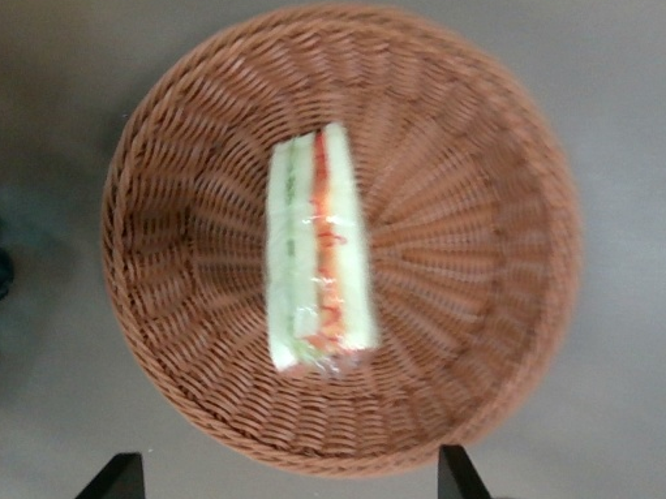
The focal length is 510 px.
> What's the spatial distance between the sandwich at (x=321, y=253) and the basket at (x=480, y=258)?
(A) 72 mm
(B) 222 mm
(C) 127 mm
(C)
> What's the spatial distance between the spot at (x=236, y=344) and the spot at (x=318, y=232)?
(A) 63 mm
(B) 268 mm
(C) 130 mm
(C)
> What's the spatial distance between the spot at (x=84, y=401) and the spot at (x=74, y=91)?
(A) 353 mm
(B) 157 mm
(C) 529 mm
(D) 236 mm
(D)
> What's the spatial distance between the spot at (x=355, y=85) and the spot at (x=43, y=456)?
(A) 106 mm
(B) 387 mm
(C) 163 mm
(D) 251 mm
(B)
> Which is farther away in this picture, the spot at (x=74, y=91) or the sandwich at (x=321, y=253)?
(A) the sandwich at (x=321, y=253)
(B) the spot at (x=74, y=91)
(B)
